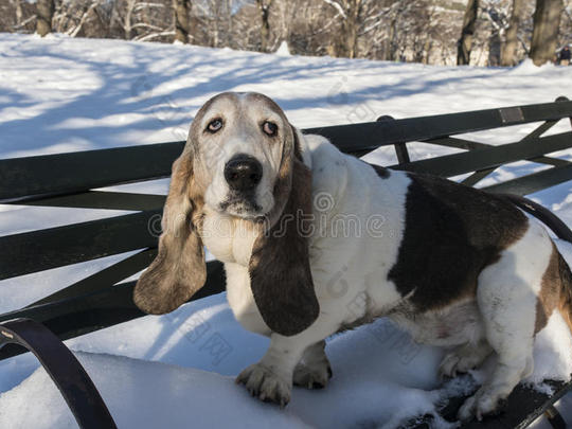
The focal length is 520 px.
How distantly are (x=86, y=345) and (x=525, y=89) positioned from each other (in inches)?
458

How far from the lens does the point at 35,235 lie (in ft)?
6.73

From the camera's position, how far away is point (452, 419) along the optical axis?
6.53ft

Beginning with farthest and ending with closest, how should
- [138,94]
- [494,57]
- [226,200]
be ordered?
[494,57] → [138,94] → [226,200]

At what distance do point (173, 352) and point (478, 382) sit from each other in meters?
1.49

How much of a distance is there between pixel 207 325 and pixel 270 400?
3.97ft

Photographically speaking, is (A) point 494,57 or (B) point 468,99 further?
(A) point 494,57

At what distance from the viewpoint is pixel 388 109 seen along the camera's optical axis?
380 inches

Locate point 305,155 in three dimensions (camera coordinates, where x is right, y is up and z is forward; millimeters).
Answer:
(73, 223, 1967)

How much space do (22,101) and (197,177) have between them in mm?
7497

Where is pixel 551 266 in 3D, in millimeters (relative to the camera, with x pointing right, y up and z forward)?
(1115, -218, 2231)

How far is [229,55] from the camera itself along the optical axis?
13965 millimetres

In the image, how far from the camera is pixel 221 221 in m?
1.90

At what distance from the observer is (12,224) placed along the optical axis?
3.76 meters

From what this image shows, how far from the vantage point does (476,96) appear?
428 inches

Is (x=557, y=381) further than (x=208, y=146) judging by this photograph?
Yes

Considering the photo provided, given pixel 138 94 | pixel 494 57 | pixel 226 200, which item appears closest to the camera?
pixel 226 200

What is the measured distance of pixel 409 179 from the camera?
2286mm

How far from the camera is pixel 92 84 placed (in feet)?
31.7

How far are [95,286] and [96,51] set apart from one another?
11700mm

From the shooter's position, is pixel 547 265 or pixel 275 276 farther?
pixel 547 265

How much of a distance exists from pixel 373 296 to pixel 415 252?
245 millimetres

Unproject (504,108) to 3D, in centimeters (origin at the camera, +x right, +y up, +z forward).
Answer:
(191, 93, 463)
